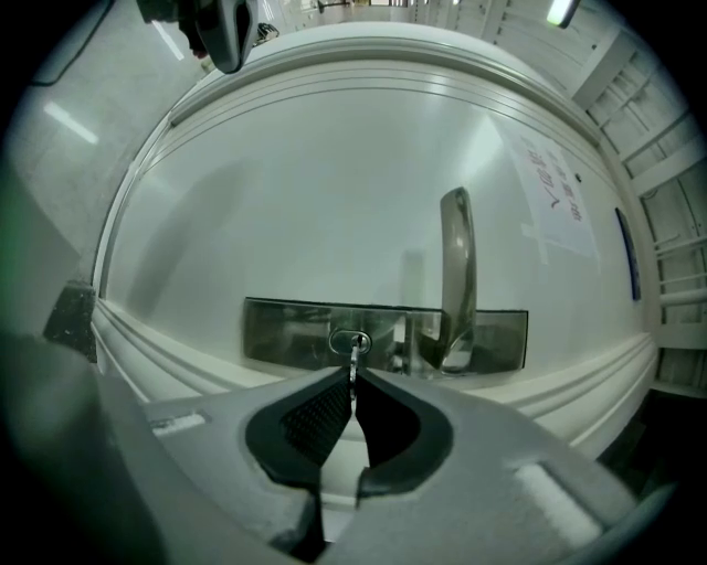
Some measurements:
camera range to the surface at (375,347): 14.8 cm
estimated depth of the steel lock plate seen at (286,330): 15.9 cm
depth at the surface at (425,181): 17.7 cm
